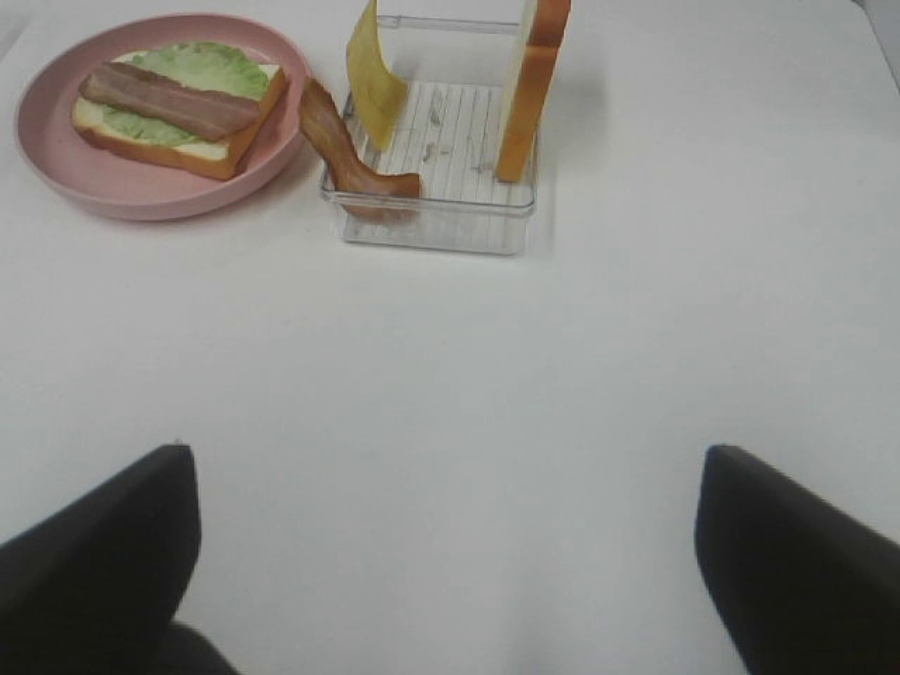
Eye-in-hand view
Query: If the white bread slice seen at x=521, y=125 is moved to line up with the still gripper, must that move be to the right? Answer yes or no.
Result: no
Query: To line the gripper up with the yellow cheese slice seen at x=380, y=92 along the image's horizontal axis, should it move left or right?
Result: left
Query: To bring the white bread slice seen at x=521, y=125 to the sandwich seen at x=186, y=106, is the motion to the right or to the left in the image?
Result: left
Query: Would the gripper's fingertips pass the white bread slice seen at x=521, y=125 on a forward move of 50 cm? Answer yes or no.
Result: yes
